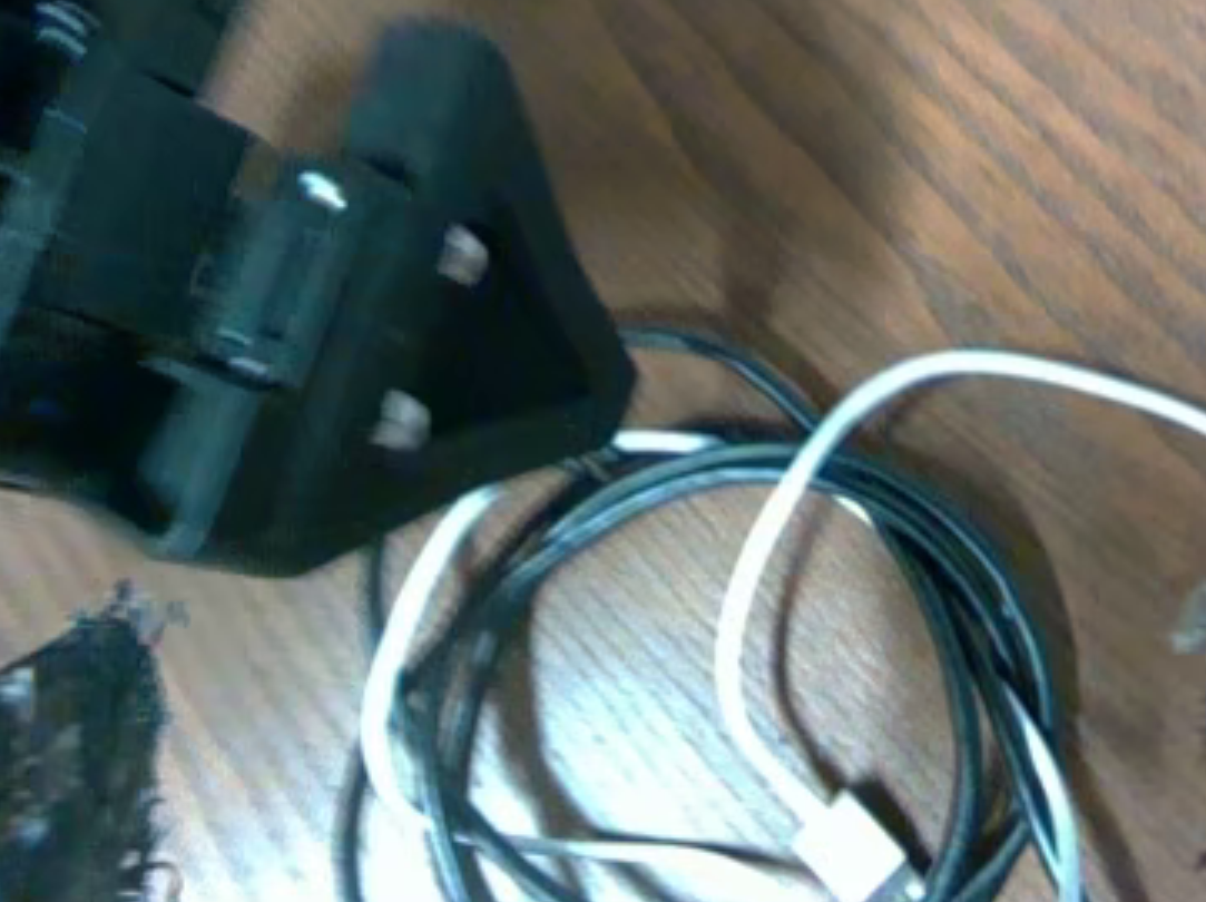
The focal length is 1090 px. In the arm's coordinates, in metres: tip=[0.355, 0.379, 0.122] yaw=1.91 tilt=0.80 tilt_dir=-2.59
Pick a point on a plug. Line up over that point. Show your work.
Plug: pixel (846, 850)
Where the gripper would land: (796, 709)
Gap right in the picture: about 0.009 m
Gap up in the picture: about -0.023 m
Picture right, in the arm's axes = (cos(yaw), sin(yaw)) = (cos(1.91), sin(1.91)) = (-0.333, 0.943)
Picture up, in the arm's axes = (-sin(yaw), cos(yaw)) = (-0.943, -0.333)
Move = gap right * picture right + gap up * picture up = 0.009 * (-0.333, 0.943) + (-0.023) * (-0.943, -0.333) = (0.019, 0.016) m
New position = tip + move = (0.355, 0.379) + (0.019, 0.016) = (0.374, 0.395) m
Length of the move = sqrt(0.019^2 + 0.016^2) = 0.025 m
Lined up before moving (within 0.02 m)? 0.025 >= 0.02, so no
